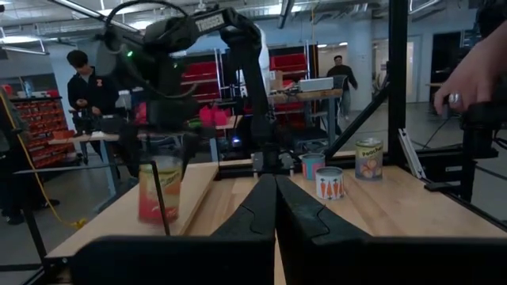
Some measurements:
Question: So if the light wooden board near (x=115, y=222) were to go to where the can near (x=368, y=146) is, what's that move in the camera's left/right, up/down and forward/back?
[1] right: 54.8 cm, then up: 13.9 cm, then forward: 17.2 cm
[2] left: 54.8 cm, then down: 13.9 cm, then forward: 17.2 cm
[3] left: 54.8 cm, then up: 13.9 cm, then forward: 17.2 cm
[4] right: 54.8 cm, then down: 13.9 cm, then forward: 17.2 cm
Answer: [1]

Question: if the fingers only open to 10 cm, is the can near (x=368, y=146) too wide for them?
[1] Yes
[2] No
Answer: [2]

